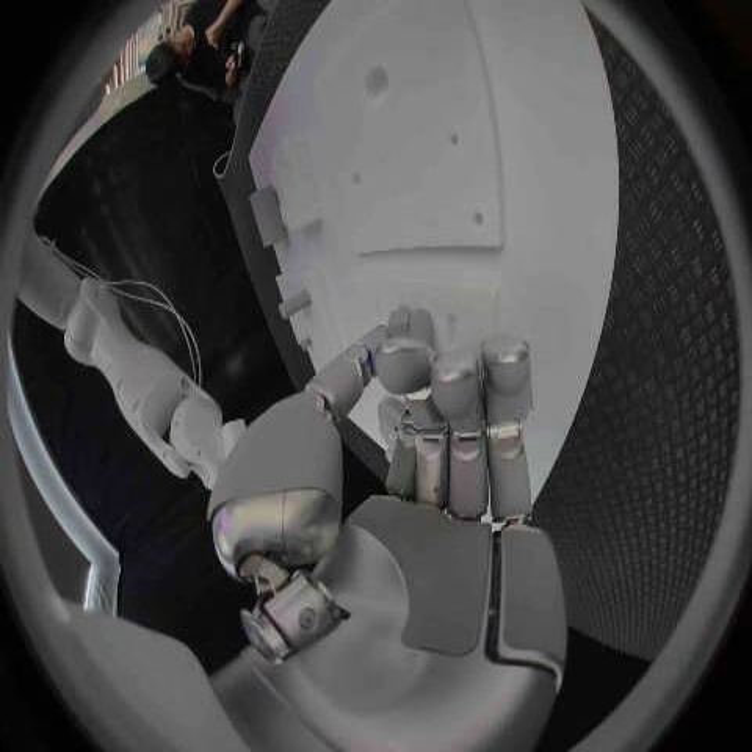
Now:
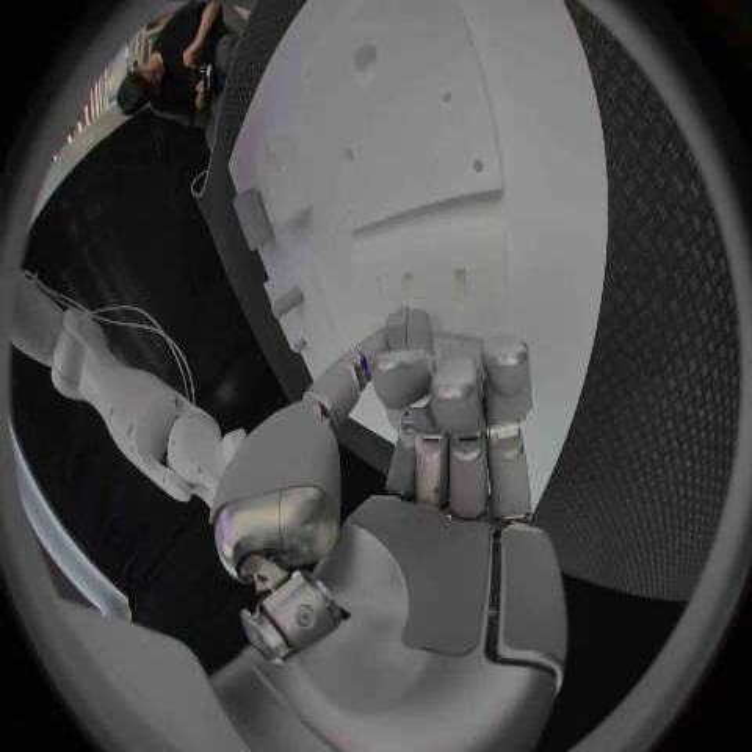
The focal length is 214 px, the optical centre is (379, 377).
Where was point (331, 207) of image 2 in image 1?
[340, 224]
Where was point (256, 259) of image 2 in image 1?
[270, 252]
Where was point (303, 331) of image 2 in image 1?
[309, 331]
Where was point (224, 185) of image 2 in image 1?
[244, 175]
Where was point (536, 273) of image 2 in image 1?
[528, 331]
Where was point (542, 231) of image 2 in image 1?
[539, 291]
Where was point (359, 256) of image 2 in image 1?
[363, 276]
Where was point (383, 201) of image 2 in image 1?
[386, 232]
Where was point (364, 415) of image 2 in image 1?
[364, 420]
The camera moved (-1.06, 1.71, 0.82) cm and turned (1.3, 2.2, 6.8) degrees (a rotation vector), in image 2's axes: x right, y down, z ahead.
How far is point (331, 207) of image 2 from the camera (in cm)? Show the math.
In image 1: (340, 224)
Lens distortion: too large to triangulate
Depth ≈ 14.8 cm
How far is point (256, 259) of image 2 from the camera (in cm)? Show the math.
In image 1: (270, 252)
Lens distortion: too large to triangulate
Depth ≈ 31.0 cm
